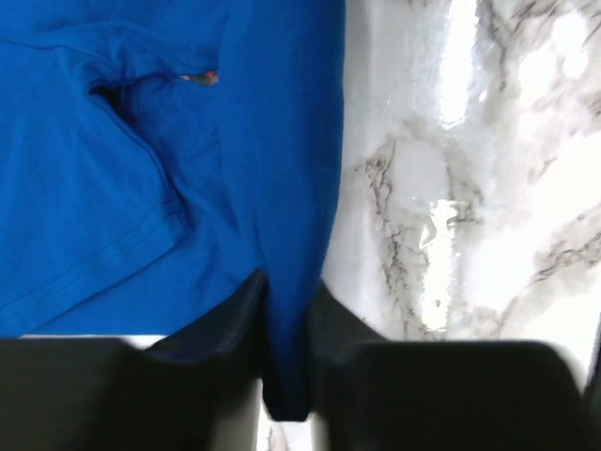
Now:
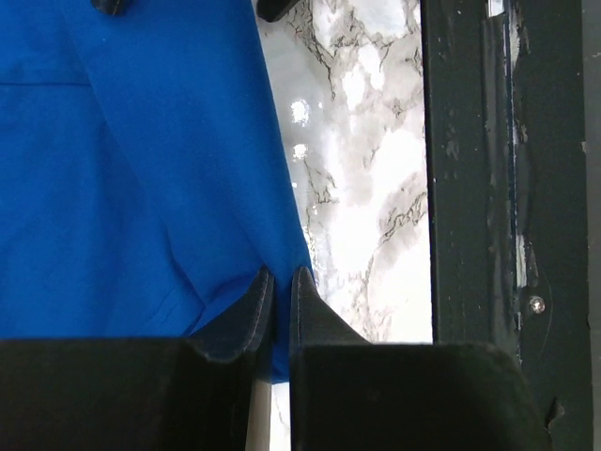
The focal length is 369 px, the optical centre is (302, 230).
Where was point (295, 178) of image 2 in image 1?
[430, 188]
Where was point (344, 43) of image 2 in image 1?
[533, 13]
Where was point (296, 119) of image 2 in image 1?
[445, 116]
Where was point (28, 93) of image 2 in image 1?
[168, 79]
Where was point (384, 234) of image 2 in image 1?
[539, 272]
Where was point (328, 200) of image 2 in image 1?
[469, 219]
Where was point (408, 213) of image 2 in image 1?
[582, 251]
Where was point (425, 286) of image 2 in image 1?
[587, 347]
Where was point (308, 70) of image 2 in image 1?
[473, 52]
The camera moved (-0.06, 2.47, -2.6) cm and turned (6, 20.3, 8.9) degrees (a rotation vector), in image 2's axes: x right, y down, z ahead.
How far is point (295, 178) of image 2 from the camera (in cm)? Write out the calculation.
Same point in image 1: (430, 188)
Lens distortion: small
Without the rotation = (430, 188) rotated by (-6, -20.3, -8.9) degrees = (290, 220)
Shift in y = 220 - 178 = 42 px
Pixels from centre = 220 - 230 = -10 px
Depth = (focal length * move down - pixels from centre * move ahead) / shift = (369 * 2.47 - (-10) * (-2.6)) / 42 = (911.43 - 26) / 42 = 885.43 / 42 = 21.1 cm
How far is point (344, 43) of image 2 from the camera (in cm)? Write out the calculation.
Same point in image 1: (533, 13)
Lens distortion: small
Without the rotation = (533, 13) rotated by (-6, -20.3, -8.9) degrees = (346, 66)
Shift in y = 66 - 43 = 23 px
Pixels from centre = 66 - 230 = -164 px
Depth = (focal length * move down - pixels from centre * move ahead) / shift = (369 * 2.47 - (-164) * (-2.6)) / 23 = (911.43 - 426.4) / 23 = 485.03 / 23 = 21.1 cm
